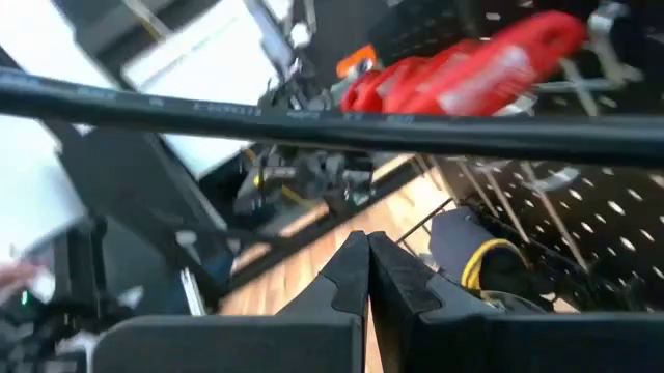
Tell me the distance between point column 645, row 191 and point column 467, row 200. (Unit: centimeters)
21.0cm

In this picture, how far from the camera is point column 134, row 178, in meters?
2.473m

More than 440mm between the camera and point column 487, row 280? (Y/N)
N

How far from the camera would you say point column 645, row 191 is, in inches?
6.5in

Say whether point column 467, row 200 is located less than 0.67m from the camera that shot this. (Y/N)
Y

